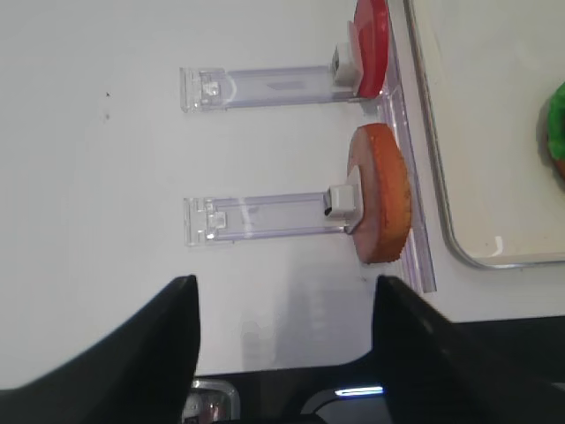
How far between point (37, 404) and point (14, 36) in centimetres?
40.7

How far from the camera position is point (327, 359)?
12.36 inches

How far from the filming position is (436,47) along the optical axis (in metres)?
0.39

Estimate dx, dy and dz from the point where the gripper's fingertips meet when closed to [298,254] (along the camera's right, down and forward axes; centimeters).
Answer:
(1.1, 2.0, 21.2)

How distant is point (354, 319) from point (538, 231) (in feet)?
0.54

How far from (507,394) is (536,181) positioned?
1.115 ft

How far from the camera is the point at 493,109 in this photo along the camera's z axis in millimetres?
371

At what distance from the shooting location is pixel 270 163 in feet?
1.16

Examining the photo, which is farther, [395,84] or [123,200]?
[395,84]

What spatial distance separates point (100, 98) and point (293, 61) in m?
0.17

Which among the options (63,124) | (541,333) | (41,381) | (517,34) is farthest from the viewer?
(517,34)

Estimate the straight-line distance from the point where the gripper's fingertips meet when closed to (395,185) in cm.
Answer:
14.5

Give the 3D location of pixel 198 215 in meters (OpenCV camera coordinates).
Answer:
(-0.067, 0.018, 0.339)

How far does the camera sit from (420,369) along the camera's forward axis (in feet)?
0.28

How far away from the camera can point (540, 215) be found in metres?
0.35

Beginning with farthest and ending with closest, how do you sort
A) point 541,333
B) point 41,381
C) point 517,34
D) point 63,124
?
point 517,34 > point 63,124 > point 541,333 > point 41,381

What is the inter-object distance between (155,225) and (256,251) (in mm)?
81

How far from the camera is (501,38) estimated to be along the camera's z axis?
38.9 centimetres

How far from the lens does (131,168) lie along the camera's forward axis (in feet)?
1.14

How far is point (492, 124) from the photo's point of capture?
0.37m

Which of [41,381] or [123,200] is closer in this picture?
[41,381]

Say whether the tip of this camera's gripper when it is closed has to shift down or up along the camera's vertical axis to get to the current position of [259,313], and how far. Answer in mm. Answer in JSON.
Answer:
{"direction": "down", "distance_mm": 61}

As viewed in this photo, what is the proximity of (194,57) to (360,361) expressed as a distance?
281mm

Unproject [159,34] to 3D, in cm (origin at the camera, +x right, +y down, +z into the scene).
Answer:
(-10.9, -13.8, 38.2)

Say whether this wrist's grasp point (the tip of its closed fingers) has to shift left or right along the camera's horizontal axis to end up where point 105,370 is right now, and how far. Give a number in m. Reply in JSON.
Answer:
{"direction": "left", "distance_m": 0.031}

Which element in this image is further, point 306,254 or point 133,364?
point 306,254

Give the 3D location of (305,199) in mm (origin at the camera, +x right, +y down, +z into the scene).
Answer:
(17, 5, 345)
